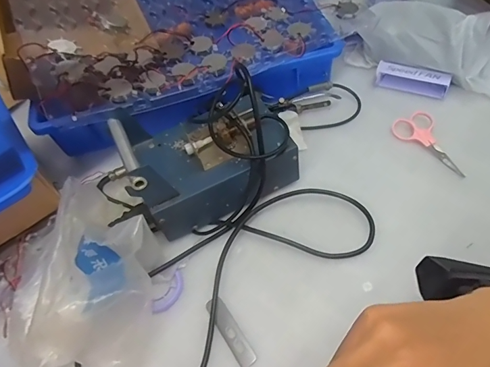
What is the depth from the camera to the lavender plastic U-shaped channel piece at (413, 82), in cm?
56.4
